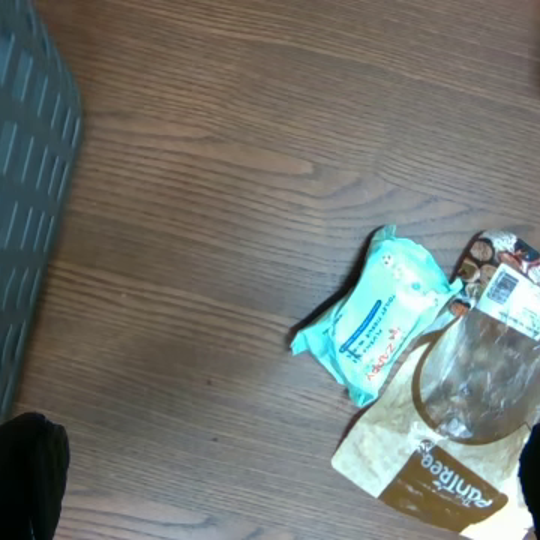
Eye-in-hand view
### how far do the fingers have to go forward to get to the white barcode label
The white barcode label is 24.6 centimetres ahead.

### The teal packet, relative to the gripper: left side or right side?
My answer: right.

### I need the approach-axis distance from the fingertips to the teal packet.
Close to 22.7 centimetres.

